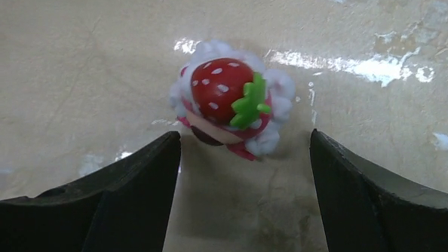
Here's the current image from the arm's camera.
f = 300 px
How far apart are the jaw tips and the pink toy?
[A] 1.5 inches
[B] 3.0 inches
[A]

